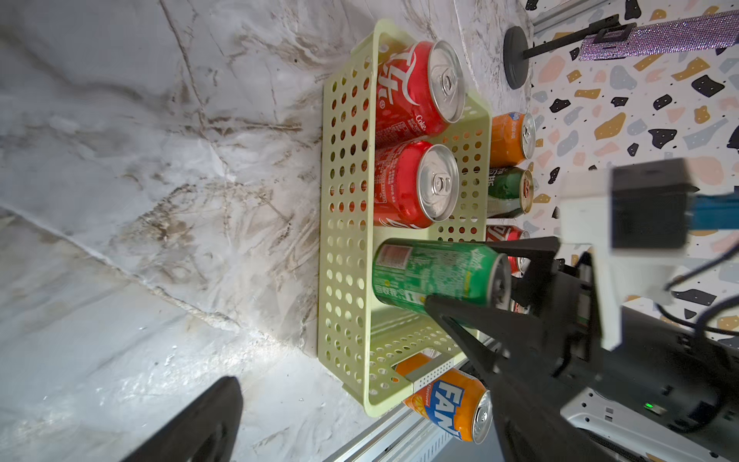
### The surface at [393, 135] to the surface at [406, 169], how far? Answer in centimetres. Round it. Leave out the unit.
5

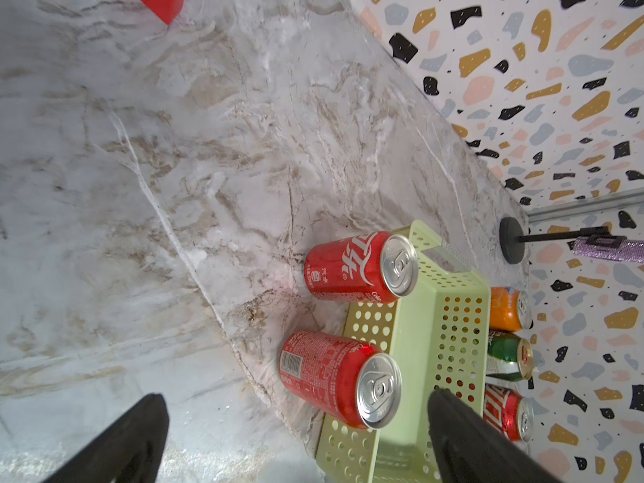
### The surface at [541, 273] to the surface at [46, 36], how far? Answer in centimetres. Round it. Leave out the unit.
107

